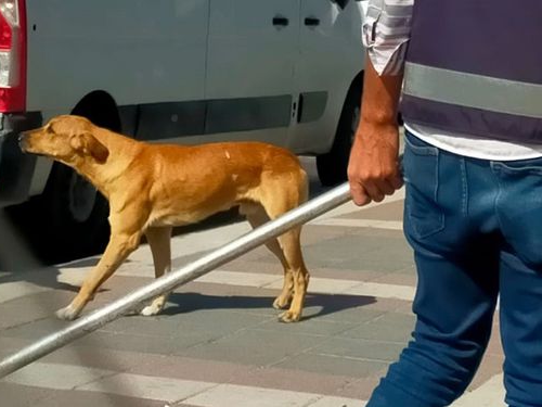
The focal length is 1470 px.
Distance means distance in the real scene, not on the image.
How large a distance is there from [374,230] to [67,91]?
2439mm

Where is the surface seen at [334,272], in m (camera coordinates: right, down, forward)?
(0.36, 0.39, 8.35)

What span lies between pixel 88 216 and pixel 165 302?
6.73 feet

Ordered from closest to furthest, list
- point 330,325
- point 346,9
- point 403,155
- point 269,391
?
point 403,155, point 269,391, point 330,325, point 346,9

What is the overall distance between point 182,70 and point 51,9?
1.52m

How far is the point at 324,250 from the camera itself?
908cm

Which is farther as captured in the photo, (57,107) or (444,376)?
(57,107)

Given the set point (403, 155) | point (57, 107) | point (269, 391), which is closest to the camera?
point (403, 155)

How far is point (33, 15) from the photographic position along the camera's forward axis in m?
8.10

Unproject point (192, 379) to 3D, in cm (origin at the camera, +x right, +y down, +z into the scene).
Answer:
(-31, 70, 587)

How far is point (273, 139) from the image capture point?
35.2 ft

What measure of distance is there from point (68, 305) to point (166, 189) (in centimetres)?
74

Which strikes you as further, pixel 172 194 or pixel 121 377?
pixel 172 194

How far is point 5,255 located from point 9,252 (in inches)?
2.9

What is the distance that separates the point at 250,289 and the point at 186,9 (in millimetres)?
2468

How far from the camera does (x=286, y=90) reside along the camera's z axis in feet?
35.8

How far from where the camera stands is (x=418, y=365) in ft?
11.5

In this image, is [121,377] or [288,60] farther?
[288,60]

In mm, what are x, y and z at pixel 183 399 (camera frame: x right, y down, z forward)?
(-328, 737, 5546)

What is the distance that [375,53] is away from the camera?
3.37m

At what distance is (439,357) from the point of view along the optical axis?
349 cm

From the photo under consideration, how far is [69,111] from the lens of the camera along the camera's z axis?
863 cm

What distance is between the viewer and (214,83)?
10001mm
